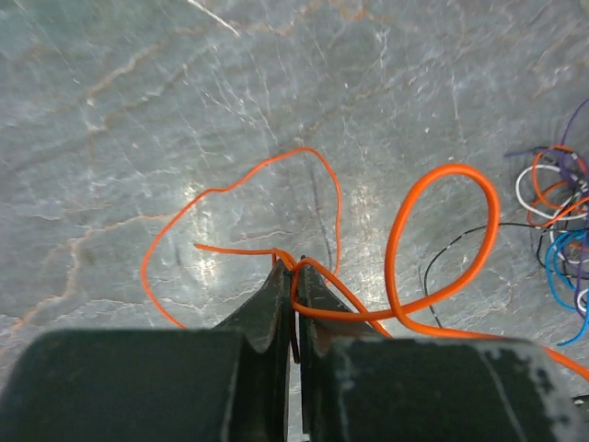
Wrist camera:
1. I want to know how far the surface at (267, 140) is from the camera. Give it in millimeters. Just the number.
237
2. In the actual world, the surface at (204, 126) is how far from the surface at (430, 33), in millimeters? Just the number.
161
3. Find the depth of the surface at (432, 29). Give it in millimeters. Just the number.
237
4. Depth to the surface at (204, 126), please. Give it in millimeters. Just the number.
232
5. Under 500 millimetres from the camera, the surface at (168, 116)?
yes
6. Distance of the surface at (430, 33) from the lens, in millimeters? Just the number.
237
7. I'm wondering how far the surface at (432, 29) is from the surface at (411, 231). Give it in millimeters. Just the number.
135
